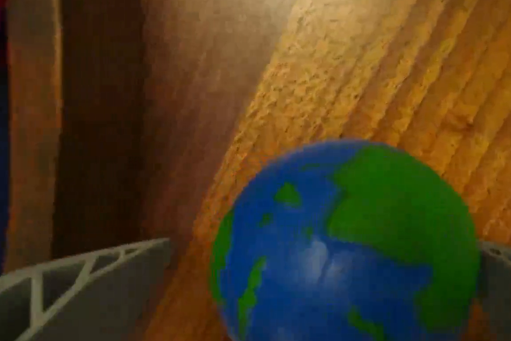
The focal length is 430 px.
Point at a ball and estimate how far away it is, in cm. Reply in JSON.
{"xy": [345, 251], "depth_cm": 7.7}
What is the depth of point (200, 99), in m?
0.139
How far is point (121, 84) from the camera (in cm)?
12.3
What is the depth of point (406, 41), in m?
0.133
